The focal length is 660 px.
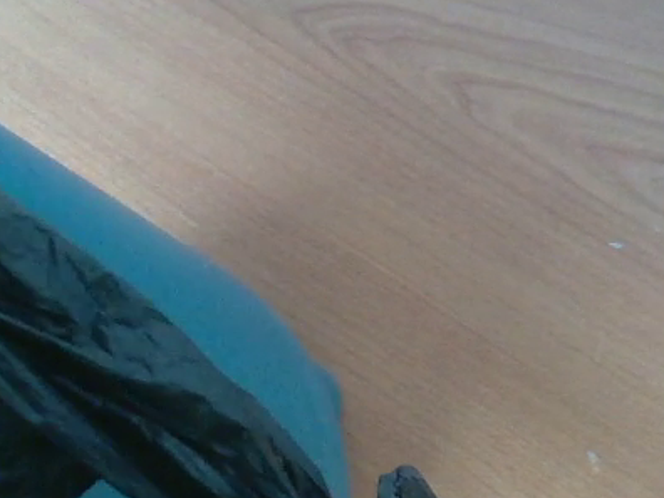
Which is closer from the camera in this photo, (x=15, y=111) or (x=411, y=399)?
(x=411, y=399)

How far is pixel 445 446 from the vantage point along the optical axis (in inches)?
10.36

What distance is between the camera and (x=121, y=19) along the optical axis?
0.392 m

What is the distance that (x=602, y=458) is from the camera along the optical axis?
0.243 metres

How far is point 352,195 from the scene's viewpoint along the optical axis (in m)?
0.308

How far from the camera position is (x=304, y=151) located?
0.324m

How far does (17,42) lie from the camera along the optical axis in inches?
16.43

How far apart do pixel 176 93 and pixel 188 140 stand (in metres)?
0.031

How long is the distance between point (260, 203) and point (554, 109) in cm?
14.2

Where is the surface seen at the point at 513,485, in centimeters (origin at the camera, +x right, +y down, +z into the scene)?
(7.1, 9.2, 25.0)

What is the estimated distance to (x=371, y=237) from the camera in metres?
0.299

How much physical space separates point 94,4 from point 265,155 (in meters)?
0.168

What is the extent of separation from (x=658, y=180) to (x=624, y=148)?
0.019 metres

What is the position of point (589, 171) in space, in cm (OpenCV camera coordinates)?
(10.8, -3.2, 27.4)

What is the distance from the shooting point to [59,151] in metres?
0.379

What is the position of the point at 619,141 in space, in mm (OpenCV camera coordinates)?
(120, -45, 273)

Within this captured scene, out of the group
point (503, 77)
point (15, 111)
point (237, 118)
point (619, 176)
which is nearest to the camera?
point (619, 176)

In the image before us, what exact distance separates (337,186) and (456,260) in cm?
6.8

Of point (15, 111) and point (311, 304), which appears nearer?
point (311, 304)

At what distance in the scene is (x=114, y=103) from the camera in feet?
1.230

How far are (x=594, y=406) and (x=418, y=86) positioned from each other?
0.534 feet

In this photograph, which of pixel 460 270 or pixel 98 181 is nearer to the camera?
pixel 460 270

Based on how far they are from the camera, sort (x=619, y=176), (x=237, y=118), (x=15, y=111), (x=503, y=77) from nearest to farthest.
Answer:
1. (x=619, y=176)
2. (x=503, y=77)
3. (x=237, y=118)
4. (x=15, y=111)
